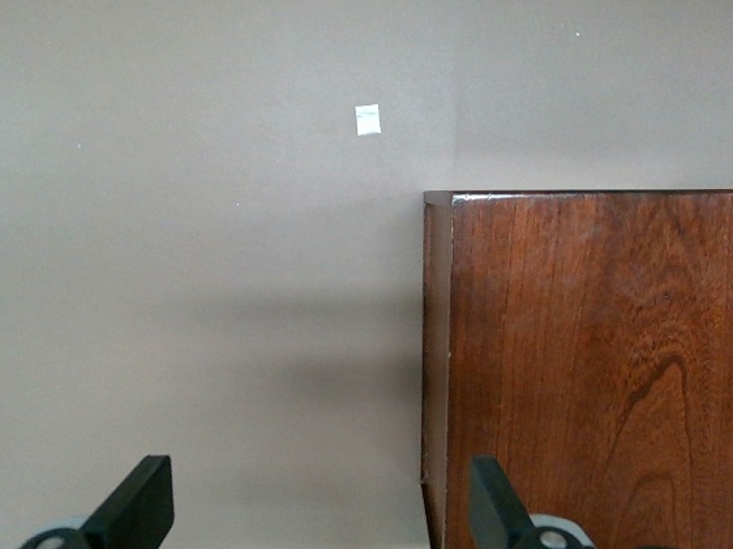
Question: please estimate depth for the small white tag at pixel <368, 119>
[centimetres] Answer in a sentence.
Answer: The camera is 53.0 centimeters from the small white tag at pixel <368, 119>.

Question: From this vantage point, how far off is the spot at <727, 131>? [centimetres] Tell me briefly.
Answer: Estimated at 53.0 centimeters.

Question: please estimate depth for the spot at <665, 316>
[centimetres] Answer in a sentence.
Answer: It's about 34.8 centimeters away.

